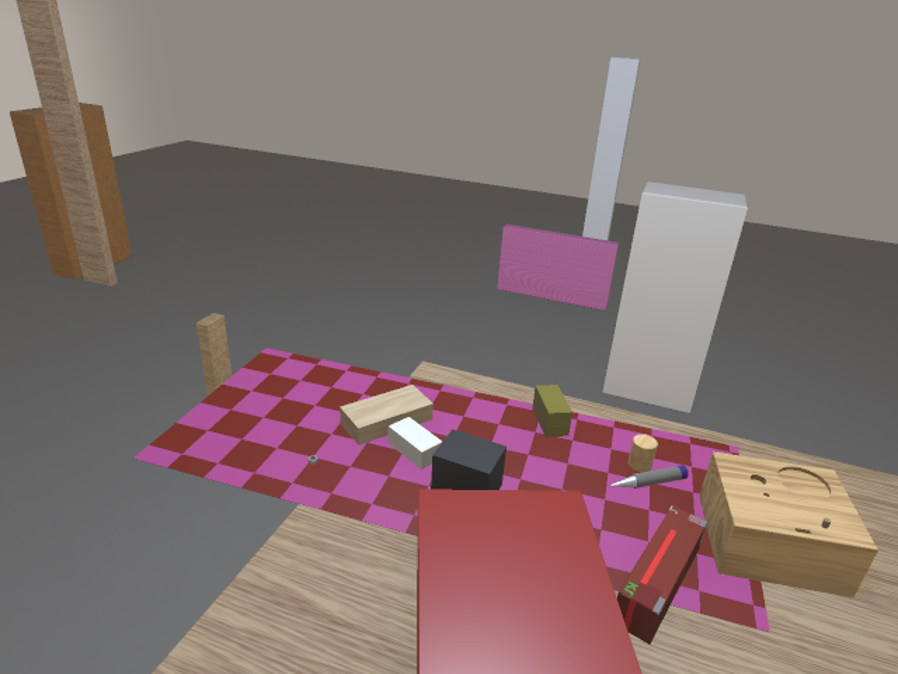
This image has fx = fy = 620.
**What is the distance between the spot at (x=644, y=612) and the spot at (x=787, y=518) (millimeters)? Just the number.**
178

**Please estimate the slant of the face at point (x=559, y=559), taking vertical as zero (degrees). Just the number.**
90

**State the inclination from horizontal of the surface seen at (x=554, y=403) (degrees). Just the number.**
1

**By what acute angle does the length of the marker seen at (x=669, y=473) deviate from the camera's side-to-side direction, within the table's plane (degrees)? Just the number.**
17

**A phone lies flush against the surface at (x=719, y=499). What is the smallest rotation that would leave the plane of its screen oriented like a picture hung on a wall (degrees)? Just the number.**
1

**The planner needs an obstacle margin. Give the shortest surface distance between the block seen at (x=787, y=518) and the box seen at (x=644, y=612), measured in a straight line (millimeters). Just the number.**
14

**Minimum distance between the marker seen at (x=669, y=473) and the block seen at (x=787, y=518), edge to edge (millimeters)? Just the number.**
24

